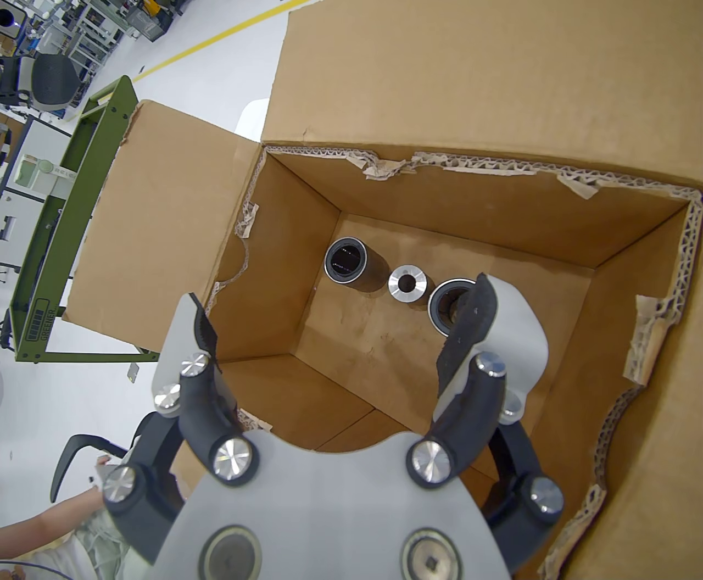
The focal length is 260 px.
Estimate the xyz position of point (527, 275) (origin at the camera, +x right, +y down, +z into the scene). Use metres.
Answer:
(0.183, -0.002, 0.247)

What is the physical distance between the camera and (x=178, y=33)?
2.65m

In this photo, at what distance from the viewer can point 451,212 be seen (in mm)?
227

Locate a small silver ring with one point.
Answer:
(407, 283)

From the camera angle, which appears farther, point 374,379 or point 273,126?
point 374,379

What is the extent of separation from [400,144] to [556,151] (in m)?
0.09

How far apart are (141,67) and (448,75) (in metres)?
4.47

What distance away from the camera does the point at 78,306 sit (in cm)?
23.3

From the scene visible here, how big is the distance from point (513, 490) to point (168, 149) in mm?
317

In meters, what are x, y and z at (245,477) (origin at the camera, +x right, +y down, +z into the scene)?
(-0.020, 0.042, 0.054)

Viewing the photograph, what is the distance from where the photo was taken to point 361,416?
0.899 ft

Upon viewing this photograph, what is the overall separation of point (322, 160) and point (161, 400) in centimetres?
20.1

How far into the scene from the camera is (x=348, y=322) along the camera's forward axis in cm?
33.8

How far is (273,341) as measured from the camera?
0.34 meters

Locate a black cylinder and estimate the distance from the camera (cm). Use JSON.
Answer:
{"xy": [345, 261], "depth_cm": 29.9}

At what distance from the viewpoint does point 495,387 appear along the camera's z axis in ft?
0.21

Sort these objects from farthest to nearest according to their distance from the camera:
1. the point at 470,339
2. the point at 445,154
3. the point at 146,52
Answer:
the point at 146,52, the point at 445,154, the point at 470,339

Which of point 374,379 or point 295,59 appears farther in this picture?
point 374,379

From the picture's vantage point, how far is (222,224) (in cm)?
24.5
